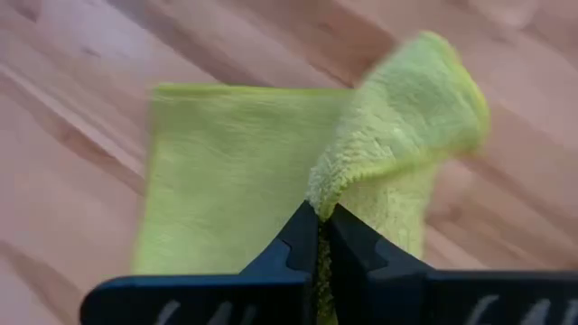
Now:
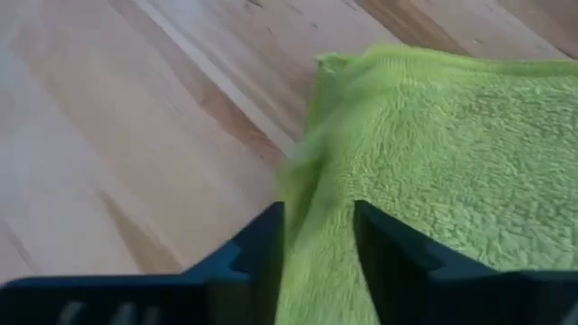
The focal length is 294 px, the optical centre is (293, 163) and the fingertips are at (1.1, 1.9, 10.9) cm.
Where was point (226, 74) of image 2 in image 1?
[77, 114]
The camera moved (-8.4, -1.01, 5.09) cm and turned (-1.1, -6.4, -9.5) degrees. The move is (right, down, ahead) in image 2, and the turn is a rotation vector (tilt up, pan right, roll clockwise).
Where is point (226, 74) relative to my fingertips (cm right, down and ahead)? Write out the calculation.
In image 1: (77, 114)
Lens distortion: small
Without the rotation = (77, 114) rotated by (1.1, 6.4, 9.5) degrees = (133, 82)
Disparity in x = 133 − 226 = -93 px
Pixels from centre = 133 − 293 = -160 px
Depth = (focal length × move right − pixels from centre × move ahead) / disparity = (294 × (-8.4) − (-160) × 5.09) / (-93) = (-2469.6 − (-814.4)) / (-93) = -1655.2 / (-93) = 17.8 cm
Right of the camera = (x − centre x) × depth / focal length = (226 − 293) × 17.8 / 294 = -4.1 cm
Down from the camera = (y − centre y) × depth / focal length = (74 − 163) × 17.8 / 294 = -5.4 cm
From the fingertips = (right, down, depth) − fingertips = (-4.1, -5.4, 17.8) − (1.1, 1.9, 10.9) = (-5.2, -7.3, 6.9) cm
Would the fingertips close on that exact spot? no
